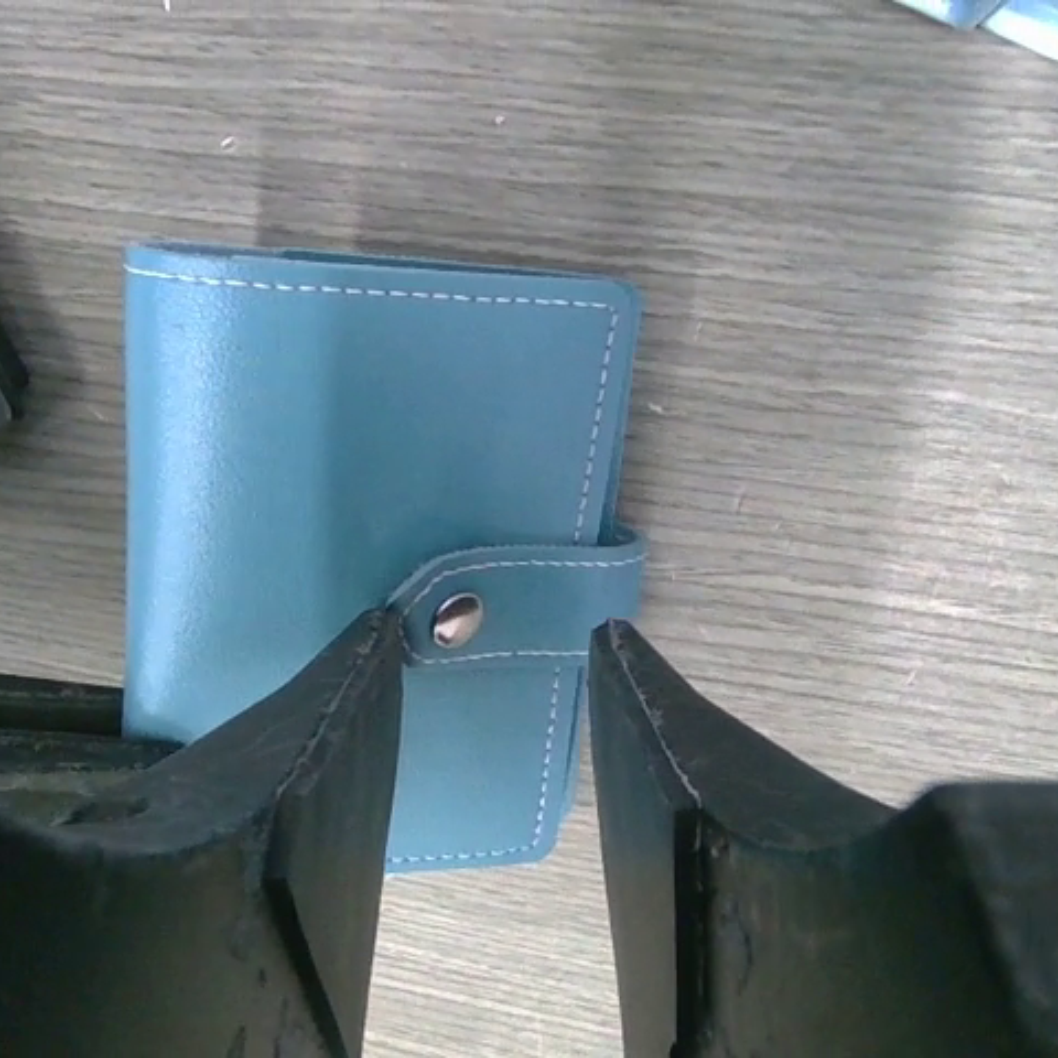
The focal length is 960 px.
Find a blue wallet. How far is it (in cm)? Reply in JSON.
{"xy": [375, 397], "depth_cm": 13.5}
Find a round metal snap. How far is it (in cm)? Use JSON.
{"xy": [459, 611], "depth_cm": 14.6}
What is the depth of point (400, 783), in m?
0.158
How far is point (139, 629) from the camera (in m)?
0.142
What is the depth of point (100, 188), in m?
0.171
